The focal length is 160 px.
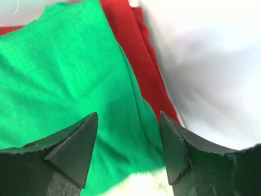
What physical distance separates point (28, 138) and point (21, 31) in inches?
4.28

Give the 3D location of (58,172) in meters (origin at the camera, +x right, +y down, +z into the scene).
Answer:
(-0.035, 0.035, 0.074)

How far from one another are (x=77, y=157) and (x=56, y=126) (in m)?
0.08

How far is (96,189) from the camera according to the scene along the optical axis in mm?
172

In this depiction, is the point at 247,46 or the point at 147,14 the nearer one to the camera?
the point at 247,46

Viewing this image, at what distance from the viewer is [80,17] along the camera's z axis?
17.0 centimetres

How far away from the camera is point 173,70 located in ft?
0.75

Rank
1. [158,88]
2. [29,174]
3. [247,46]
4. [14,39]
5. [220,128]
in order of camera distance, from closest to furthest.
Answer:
[29,174] < [247,46] < [14,39] < [220,128] < [158,88]

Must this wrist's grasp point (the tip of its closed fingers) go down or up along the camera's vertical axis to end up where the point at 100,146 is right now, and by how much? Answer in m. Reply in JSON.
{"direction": "down", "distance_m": 0.035}

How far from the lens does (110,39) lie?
17.5 cm

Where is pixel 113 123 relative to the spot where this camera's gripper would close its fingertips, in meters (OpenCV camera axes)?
(-0.016, 0.010, 0.025)

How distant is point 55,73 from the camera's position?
0.16 metres

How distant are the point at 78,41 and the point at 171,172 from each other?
0.492 feet

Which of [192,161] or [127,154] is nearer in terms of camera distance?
[192,161]

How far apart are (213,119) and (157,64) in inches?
4.05

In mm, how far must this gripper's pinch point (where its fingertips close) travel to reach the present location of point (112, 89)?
41

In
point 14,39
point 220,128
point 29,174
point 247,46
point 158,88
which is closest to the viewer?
point 29,174

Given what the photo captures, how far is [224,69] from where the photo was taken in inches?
5.69

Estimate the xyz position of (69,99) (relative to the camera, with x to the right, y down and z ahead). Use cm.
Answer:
(-6.7, 0.3, 16.7)

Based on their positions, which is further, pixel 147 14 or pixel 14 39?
pixel 147 14

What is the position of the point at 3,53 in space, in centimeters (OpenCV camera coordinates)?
(-12.6, -4.2, 15.4)

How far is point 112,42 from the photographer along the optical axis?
0.17m

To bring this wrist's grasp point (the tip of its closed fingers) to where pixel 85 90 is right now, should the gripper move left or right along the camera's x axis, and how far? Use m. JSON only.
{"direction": "left", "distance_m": 0.046}

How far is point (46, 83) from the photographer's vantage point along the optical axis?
0.531ft

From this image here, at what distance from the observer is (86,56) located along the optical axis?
0.17m

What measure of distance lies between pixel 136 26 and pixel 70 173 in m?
0.18

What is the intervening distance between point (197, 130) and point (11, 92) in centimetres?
23.8
